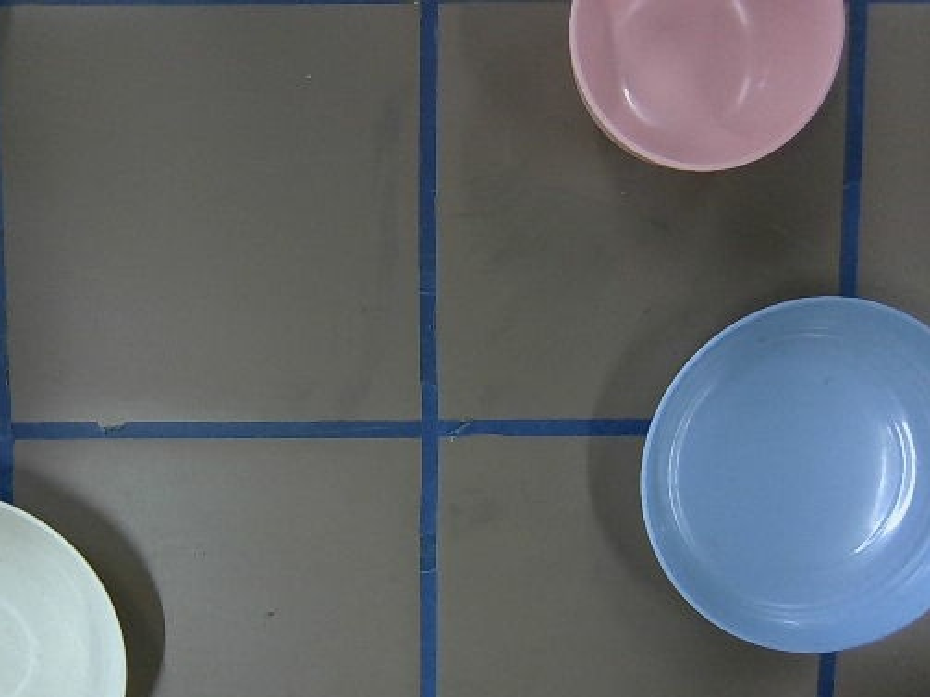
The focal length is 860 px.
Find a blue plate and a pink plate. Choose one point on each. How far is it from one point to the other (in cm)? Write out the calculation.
Blue plate: pixel (816, 461), depth ≈ 49.7 cm
Pink plate: pixel (697, 84), depth ≈ 47.0 cm
Offset across the image ≈ 22.1 cm
Depth offset = 49.7 - 47.0 = 2.7 cm
Distance = √(offset across the image² + depth offset²) = √(22.1² + 2.7²) = 22.3 cm
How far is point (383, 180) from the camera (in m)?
0.483
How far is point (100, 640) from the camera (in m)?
0.498
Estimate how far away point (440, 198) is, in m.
0.484
